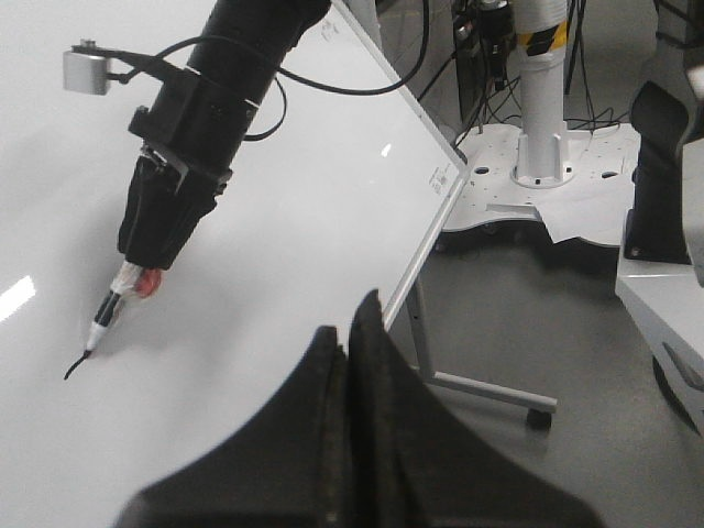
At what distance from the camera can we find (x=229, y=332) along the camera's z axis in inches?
19.24

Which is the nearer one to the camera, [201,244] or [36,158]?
[36,158]

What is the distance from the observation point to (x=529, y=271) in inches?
67.74

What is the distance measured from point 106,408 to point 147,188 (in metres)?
0.172

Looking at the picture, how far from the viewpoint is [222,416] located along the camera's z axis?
46.3 centimetres

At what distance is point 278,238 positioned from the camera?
1.813 ft

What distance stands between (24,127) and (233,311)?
0.226m

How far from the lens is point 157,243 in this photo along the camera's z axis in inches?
15.65

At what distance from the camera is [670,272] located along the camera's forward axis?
50.3 cm

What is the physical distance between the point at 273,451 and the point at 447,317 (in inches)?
63.27

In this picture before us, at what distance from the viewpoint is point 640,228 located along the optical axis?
51.8 cm

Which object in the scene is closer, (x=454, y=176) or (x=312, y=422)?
(x=312, y=422)

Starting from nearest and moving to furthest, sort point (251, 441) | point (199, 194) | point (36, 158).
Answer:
1. point (251, 441)
2. point (199, 194)
3. point (36, 158)

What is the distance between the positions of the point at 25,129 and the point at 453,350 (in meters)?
1.285

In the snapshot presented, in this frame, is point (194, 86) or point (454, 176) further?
point (454, 176)

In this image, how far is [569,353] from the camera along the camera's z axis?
143.5 centimetres

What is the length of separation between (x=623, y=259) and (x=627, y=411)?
910mm

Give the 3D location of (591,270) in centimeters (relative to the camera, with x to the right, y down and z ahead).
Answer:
(73.2, 9.4, 166.7)

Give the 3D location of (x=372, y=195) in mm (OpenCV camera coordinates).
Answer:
(24, -55, 663)

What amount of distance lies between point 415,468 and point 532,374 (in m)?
1.454

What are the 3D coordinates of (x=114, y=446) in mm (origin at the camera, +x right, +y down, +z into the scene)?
(-177, 154, 405)

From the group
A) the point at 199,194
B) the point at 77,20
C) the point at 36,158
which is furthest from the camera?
the point at 77,20

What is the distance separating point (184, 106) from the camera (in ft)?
1.151
